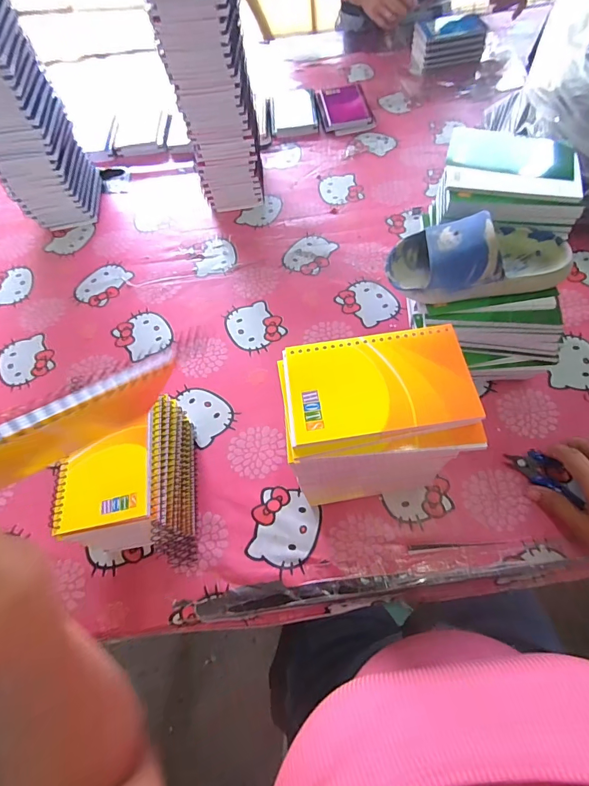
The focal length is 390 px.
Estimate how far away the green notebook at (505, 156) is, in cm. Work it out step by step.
Endpoints: (447, 151), (582, 179)
Real span: about 14.9 cm
Span in pixels = sqrt((582 - 447)^2 + (179 - 151)^2) = 138 px
Depth = focal length * real span / span in pixels = 390 * 14.9 / 138 = 42.1 cm
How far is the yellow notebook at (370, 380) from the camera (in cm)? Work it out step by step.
Endpoints: (285, 401), (470, 371)
Real span: about 13.6 cm
Span in pixels = sqrt((470 - 285)^2 + (401 - 371)^2) = 187 px
Depth = focal length * real span / span in pixels = 390 * 13.6 / 187 = 28.4 cm
